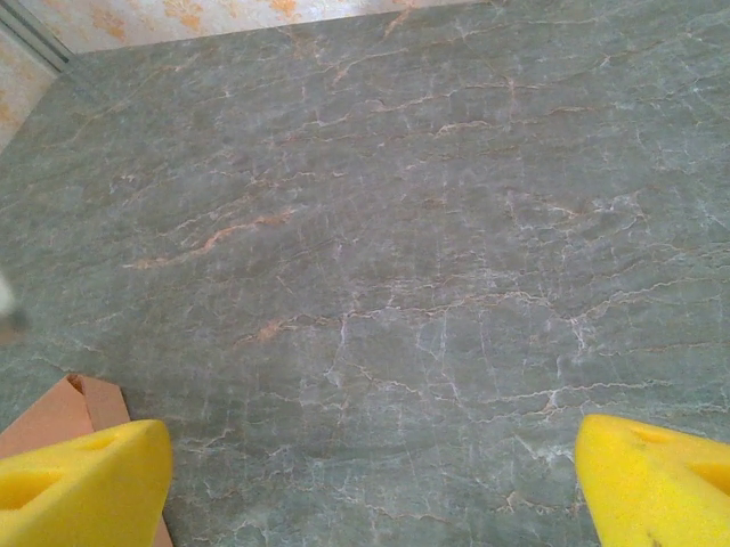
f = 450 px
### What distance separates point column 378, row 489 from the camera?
25.4 centimeters

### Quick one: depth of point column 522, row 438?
23.9 centimeters

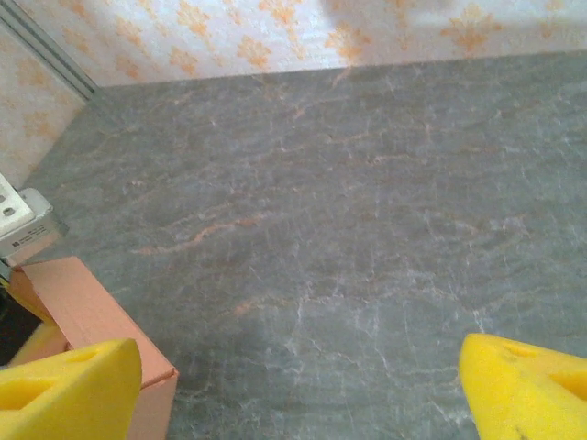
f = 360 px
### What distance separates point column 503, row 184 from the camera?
31.9 centimeters

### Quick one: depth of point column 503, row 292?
27.4 centimeters

